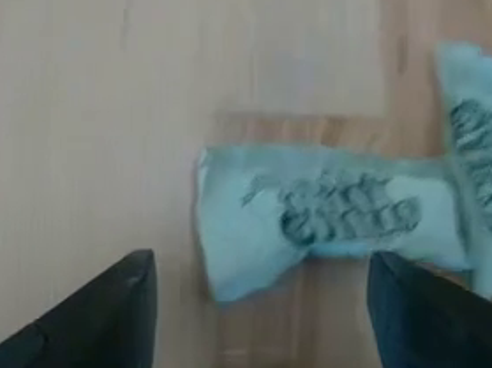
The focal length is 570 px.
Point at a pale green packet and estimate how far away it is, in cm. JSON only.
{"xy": [297, 203], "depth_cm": 11.7}
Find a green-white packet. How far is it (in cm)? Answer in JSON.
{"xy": [487, 83], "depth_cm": 12.9}
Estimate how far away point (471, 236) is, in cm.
12.2
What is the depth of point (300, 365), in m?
0.115
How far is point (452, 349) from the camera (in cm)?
7.6
